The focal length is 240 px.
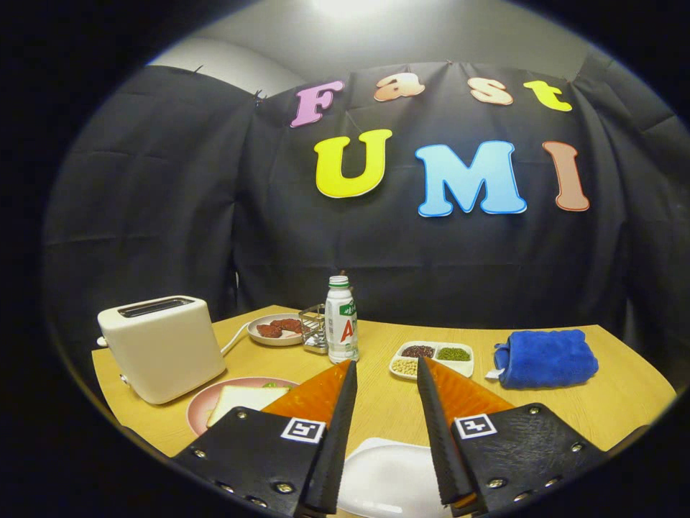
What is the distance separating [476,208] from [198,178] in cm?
113.1

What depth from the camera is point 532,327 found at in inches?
21.17

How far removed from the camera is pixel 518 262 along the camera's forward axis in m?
0.559

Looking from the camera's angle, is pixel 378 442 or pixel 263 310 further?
pixel 263 310

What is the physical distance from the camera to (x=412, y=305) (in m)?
0.705

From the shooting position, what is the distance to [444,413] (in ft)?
0.226

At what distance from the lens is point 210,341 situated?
0.344 m

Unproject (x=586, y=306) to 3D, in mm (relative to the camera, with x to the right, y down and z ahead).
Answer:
(773, 175, 443)

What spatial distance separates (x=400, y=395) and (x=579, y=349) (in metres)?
0.324

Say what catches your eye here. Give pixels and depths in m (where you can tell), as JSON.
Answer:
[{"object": "cream toaster", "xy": [161, 350]}, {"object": "pink plate", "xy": [208, 403]}, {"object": "folded blue towel", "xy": [545, 357], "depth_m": 0.232}, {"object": "wooden table", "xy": [380, 410], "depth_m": 0.264}, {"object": "white tray", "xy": [387, 475]}, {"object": "small metal rack", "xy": [313, 329], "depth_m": 0.507}]

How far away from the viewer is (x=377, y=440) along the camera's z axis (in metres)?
0.189

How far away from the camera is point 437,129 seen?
657 millimetres

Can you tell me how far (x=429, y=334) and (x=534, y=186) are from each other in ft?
2.001

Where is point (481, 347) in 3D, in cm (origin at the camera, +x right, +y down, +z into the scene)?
(28.3, 21.9, 40.7)

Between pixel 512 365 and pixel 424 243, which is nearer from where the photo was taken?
pixel 512 365

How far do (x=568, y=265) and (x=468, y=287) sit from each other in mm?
354

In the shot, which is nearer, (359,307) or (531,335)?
(531,335)

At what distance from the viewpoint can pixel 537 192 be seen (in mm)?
518
